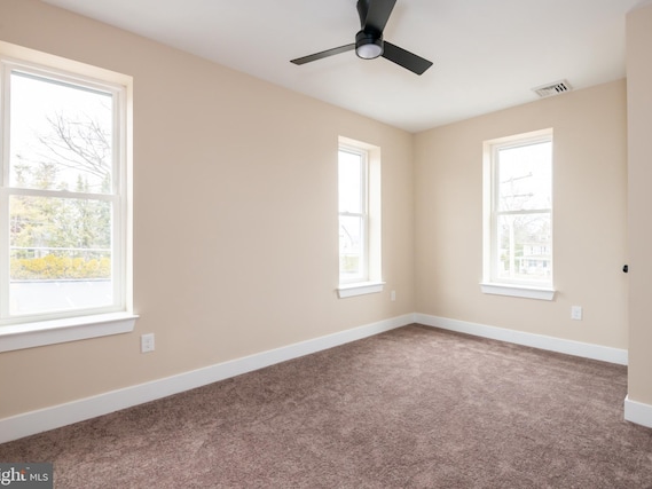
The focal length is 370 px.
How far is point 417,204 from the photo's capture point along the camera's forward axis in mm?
4930

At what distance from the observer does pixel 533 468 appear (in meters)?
1.82

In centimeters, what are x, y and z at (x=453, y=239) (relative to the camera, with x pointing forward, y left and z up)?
(454, -160, 6)

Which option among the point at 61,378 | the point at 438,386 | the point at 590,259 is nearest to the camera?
the point at 61,378

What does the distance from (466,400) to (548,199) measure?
2.43 m

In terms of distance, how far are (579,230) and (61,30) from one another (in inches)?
176

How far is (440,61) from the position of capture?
9.69ft

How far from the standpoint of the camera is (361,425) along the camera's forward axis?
228cm

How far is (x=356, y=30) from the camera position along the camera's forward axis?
255 cm

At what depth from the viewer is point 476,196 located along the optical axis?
430 cm

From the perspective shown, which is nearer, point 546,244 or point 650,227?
point 650,227

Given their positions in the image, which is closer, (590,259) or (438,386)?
(438,386)

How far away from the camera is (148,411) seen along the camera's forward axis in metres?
2.52

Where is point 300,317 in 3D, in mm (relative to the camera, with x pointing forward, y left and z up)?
(3681, 248, -734)

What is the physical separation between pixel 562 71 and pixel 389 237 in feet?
7.99

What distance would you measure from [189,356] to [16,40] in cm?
232

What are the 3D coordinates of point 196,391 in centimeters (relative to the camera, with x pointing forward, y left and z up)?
(285, 99, -113)

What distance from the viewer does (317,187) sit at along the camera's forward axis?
3.83 metres

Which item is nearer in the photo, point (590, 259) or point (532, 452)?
point (532, 452)

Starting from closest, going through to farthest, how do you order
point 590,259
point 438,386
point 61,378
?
point 61,378
point 438,386
point 590,259

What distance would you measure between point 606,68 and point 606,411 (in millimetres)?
2733

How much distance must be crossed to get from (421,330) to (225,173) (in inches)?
119

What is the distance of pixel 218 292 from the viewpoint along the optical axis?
308 cm
